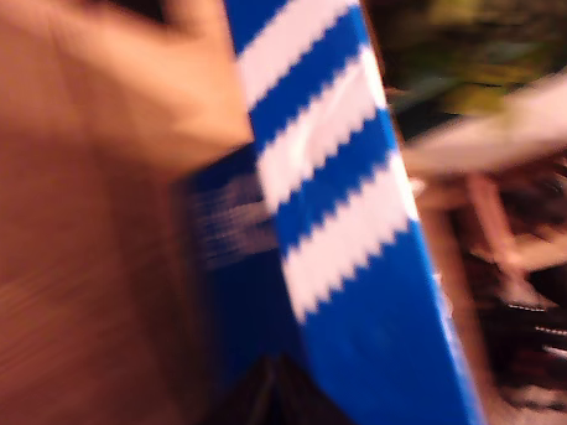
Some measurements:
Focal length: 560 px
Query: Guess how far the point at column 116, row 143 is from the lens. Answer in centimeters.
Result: Approx. 33.9 cm
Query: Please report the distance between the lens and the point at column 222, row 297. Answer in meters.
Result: Approx. 0.339 m
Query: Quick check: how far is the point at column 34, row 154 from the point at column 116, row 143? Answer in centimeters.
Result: Approx. 6.0 cm
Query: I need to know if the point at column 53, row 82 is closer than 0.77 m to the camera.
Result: Yes
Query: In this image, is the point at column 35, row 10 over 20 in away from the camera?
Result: No
